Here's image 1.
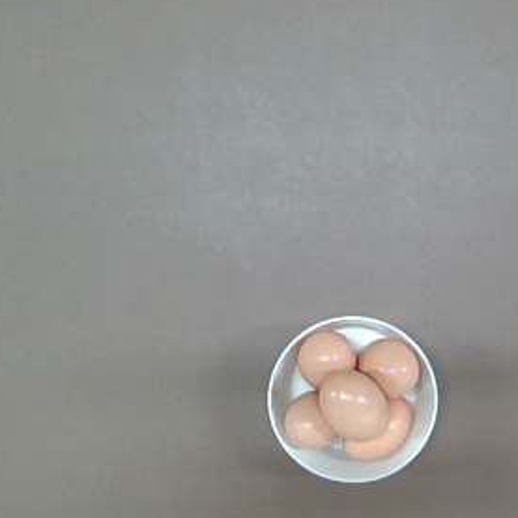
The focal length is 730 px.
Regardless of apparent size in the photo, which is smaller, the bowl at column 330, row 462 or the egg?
The egg.
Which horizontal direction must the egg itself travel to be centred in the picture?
Left.
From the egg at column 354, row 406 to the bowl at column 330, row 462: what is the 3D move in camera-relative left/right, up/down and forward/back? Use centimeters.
Left 1.8 centimeters, down 4.2 centimeters and forward 2.9 centimeters.
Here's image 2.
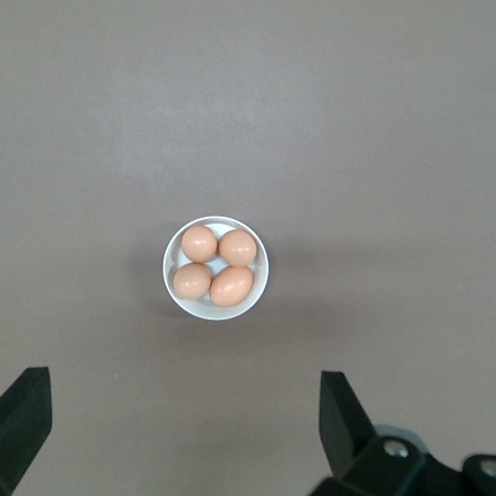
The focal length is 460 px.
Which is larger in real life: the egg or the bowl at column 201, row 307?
The bowl.
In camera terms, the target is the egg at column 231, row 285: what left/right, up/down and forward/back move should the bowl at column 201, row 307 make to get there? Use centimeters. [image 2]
Right 3.3 centimeters, up 2.7 centimeters and back 1.6 centimeters.
